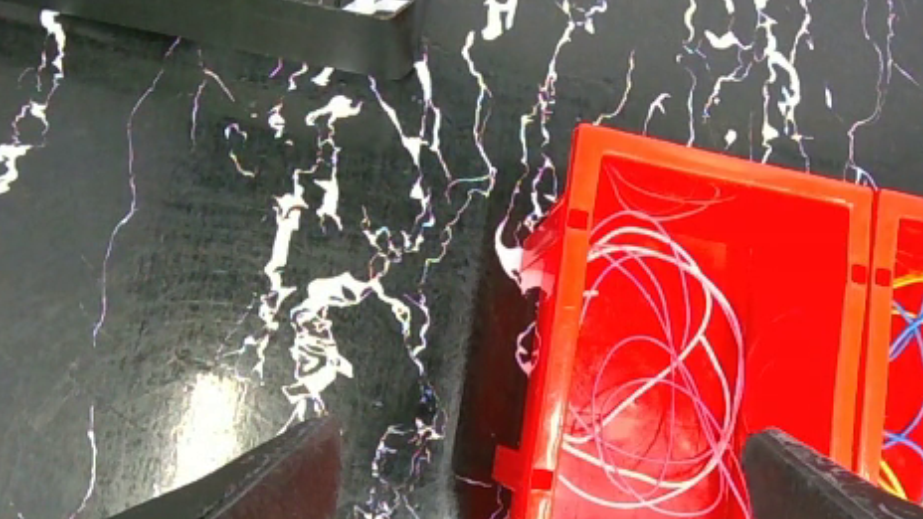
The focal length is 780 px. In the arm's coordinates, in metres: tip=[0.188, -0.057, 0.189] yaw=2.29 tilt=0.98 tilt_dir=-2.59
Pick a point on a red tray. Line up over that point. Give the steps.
Red tray: at (778, 237)
Going straight down, the gripper lands at: (447, 429)
Offset right in the picture ≈ 0.136 m
Offset up in the picture ≈ 0.084 m
Picture right, in the arm's axes = (cos(yaw), sin(yaw)) = (cos(2.29), sin(2.29)) = (-0.659, 0.752)
Picture up, in the arm's axes = (-sin(yaw), cos(yaw)) = (-0.752, -0.659)
Move = offset right · picture right + offset up · picture up = 0.136 · (-0.659, 0.752) + 0.084 · (-0.752, -0.659) = (-0.153, 0.047) m
New position = tip + move = (0.188, -0.057) + (-0.153, 0.047) = (0.035, -0.010) m
Length of the move = √((-0.153)² + 0.047²) = 0.160 m
Lined up before moving (within 0.02 m)? 0.160 ≥ 0.02, so no
